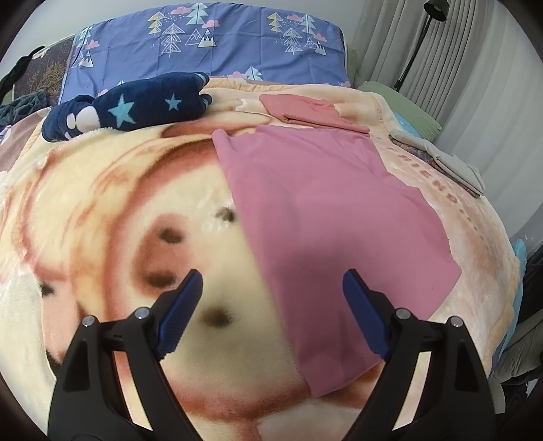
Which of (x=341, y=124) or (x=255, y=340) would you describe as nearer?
(x=255, y=340)

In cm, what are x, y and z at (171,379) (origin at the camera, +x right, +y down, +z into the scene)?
(-6.4, 10.4, 8.9)

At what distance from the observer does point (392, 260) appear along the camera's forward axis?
0.156 m

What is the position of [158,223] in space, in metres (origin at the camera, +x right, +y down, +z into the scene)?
(-0.104, 0.007, 0.169)

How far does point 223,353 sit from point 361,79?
5.053 ft

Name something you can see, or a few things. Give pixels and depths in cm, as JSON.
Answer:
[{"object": "bed blanket", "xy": [102, 221], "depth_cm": 15.4}, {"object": "pink garment", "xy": [326, 217], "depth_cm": 18.3}]

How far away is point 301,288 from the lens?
137mm

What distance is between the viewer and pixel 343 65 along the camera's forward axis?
3.005ft

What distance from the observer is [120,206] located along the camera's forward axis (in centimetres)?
17.0

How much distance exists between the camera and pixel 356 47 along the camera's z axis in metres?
1.064

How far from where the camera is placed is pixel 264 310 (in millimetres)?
138

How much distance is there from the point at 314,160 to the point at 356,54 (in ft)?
4.914

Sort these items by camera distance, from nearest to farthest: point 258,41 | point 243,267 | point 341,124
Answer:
point 243,267
point 341,124
point 258,41

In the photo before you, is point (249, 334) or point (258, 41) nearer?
point (249, 334)

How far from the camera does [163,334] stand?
61 millimetres

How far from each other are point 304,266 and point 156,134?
0.265 m

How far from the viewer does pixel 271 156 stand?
244 millimetres

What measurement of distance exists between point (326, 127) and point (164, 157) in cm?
27.9
